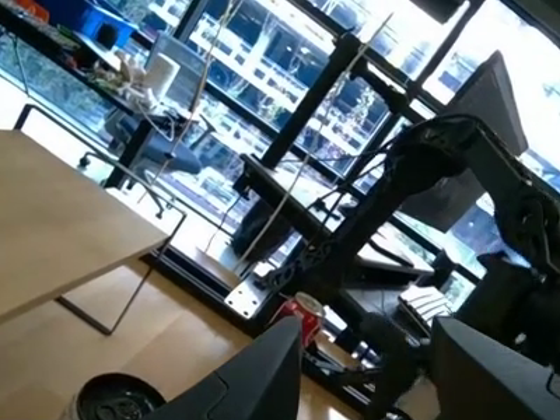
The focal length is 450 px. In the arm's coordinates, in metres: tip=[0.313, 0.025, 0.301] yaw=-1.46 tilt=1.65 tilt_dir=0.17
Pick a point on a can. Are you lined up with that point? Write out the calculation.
Can: pixel (115, 399)
Where the gripper would land if it went straight down: below the image
Offset right in the image ≈ -0.047 m
Offset up in the image ≈ 0.124 m
Image right, in the arm's axes = (cos(yaw), sin(yaw)) = (cos(-1.46), sin(-1.46)) = (0.111, -0.994)
Image up, in the arm's axes = (-sin(yaw), cos(yaw)) = (0.994, 0.111)
Move = offset right × image right + offset up × image up = -0.047 × (0.111, -0.994) + 0.124 × (0.994, 0.111) = (0.118, 0.060) m
Target = tip + move = (0.313, 0.025) + (0.118, 0.060) = (0.431, 0.085) m
Length of the move = √(0.118² + 0.060²) = 0.132 m
Lined up (within 0.02 m)? 0.132 ≥ 0.02, so no
